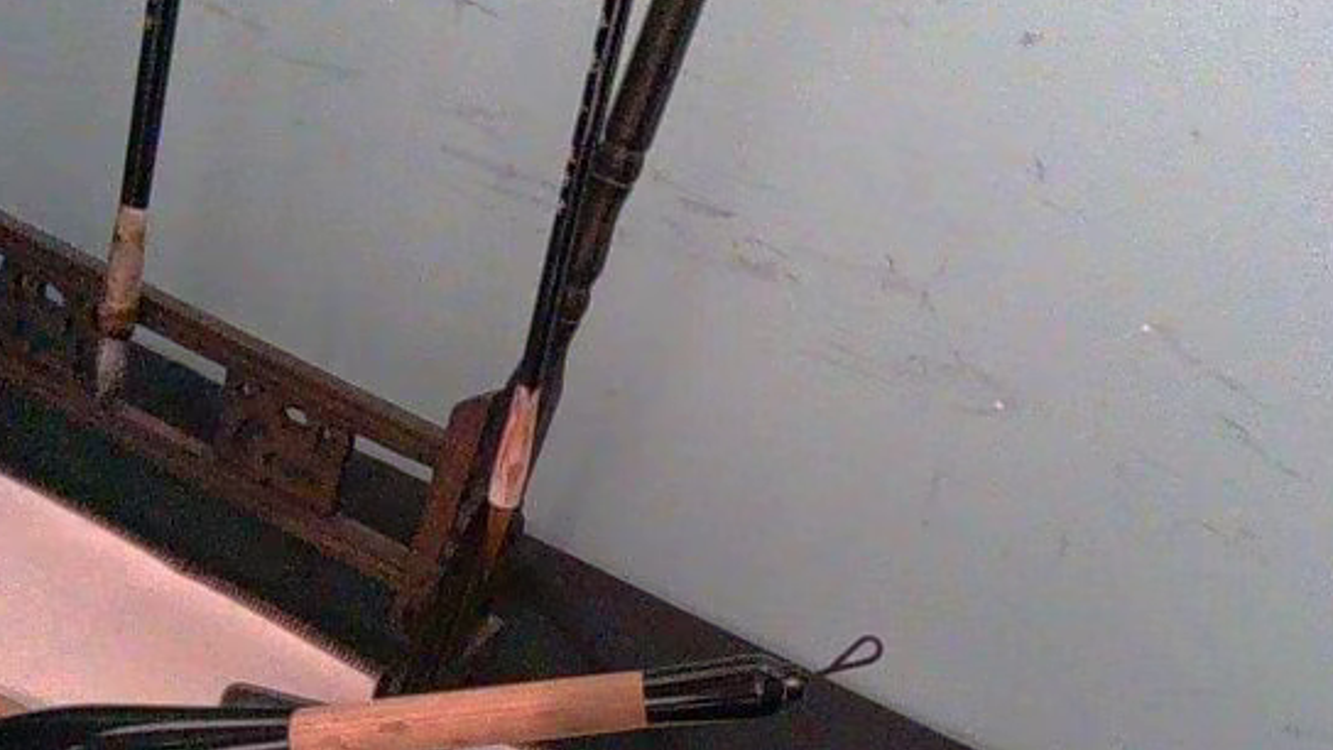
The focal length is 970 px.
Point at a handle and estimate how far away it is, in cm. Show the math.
Pixel: (508, 714)
Opposite edges: (291, 738), (642, 700)
Span in pixels = sqrt((642 - 291)^2 + (738 - 700)^2) = 353 px
Physical span ≈ 8.0 cm
Distance = focal length * physical span / span in pixels = 970 * 8.0 / 353 = 22.0 cm
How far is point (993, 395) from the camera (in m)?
0.409
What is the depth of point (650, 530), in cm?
47.3
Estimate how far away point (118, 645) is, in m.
0.325
